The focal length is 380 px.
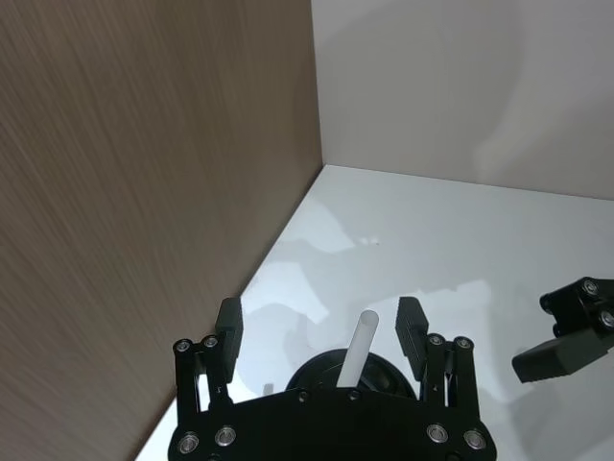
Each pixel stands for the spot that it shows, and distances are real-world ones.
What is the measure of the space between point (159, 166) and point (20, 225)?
10.9 centimetres

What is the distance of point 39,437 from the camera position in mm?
232

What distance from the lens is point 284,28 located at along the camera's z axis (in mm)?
441

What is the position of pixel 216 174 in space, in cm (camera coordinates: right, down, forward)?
(-8.7, -5.6, 36.5)

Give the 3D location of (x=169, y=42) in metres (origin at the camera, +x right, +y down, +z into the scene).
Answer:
(-0.101, -0.140, 0.277)

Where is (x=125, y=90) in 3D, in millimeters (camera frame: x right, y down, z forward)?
(-120, -94, 248)

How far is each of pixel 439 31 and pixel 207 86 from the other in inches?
12.39

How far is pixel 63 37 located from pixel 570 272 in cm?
52.3

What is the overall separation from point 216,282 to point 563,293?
0.332m

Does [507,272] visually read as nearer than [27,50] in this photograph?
No

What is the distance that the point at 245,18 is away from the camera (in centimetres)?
36.2

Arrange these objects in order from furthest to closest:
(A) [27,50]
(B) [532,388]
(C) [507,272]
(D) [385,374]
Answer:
(C) [507,272] → (B) [532,388] → (D) [385,374] → (A) [27,50]

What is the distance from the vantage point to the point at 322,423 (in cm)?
11.0

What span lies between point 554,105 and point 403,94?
0.629ft

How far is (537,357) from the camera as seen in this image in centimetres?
11.2

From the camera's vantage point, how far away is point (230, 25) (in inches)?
13.51

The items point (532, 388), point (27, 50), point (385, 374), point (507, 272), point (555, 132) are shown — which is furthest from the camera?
point (555, 132)

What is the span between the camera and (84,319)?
248 millimetres

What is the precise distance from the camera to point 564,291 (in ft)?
0.409

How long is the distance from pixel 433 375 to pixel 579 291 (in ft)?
0.182

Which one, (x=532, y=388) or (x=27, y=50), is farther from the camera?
(x=532, y=388)

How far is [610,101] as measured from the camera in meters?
0.455

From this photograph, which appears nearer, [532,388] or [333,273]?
[532,388]
